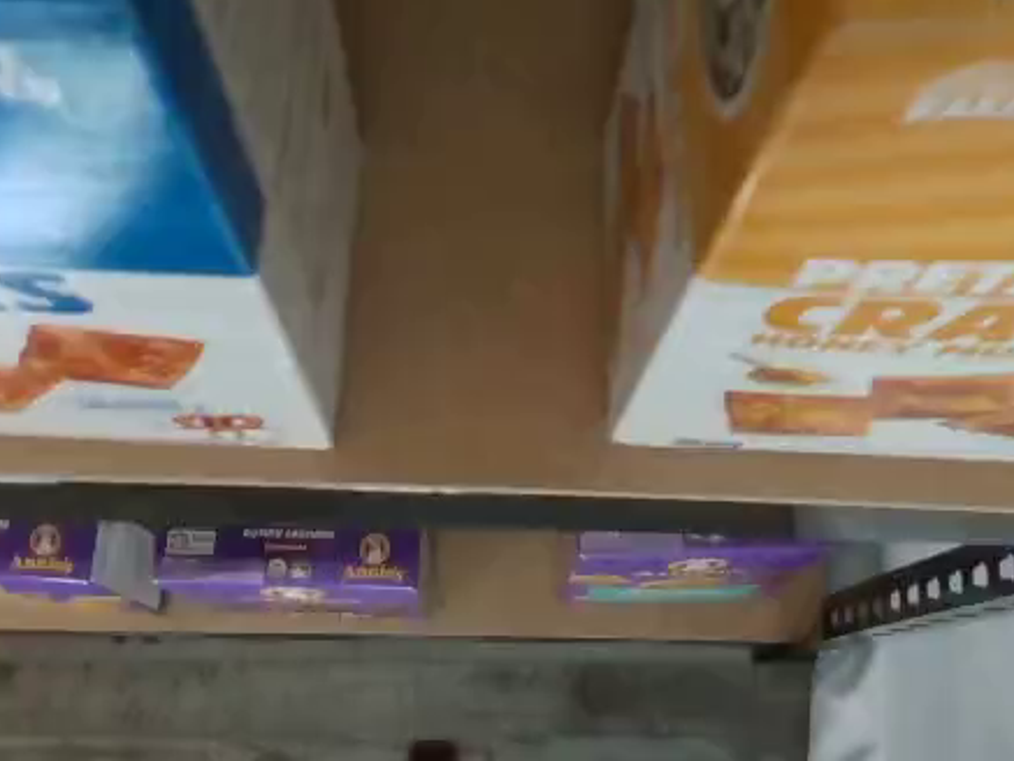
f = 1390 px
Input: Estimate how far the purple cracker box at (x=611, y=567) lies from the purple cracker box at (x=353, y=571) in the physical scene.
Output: About 145 mm.
